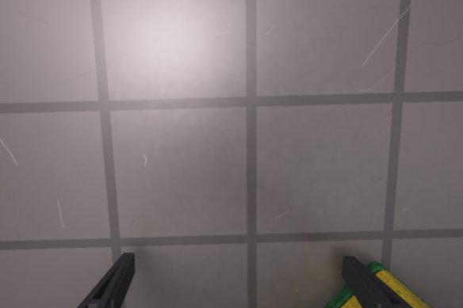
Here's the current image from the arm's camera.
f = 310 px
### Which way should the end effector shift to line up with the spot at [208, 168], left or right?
Left

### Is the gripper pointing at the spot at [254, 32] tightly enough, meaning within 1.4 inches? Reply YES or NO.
NO

